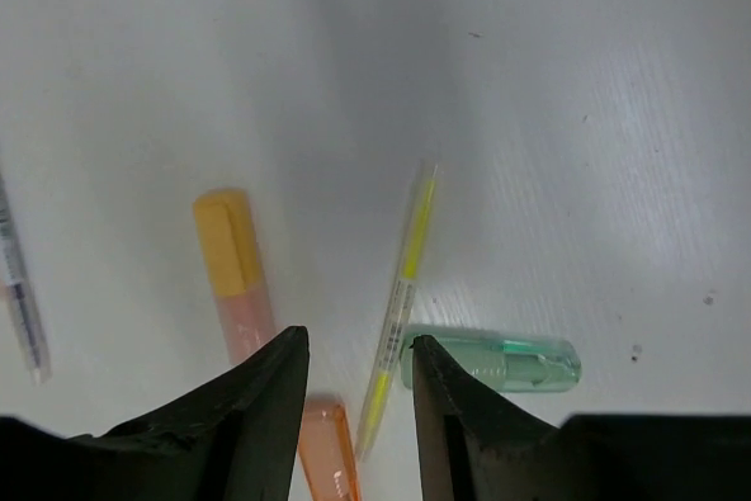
> Left or right of the claw is the grey pen near (4, 245)? Tell me briefly.
Relative to the gripper, the grey pen near (4, 245) is on the left.
> Is the pale green cap near (492, 359) located on the left relative to the gripper in this image?
nope
> What's the approach distance from the fingertips to the orange cap near (232, 277)? Tell me briefly.
The axial distance from the jaws to the orange cap near (232, 277) is 6.4 centimeters.
> need to line the fingers up with the thin yellow pen near (397, 302), which way, left or right? Tell me briefly.
From the hand's current position, the thin yellow pen near (397, 302) is to the right.
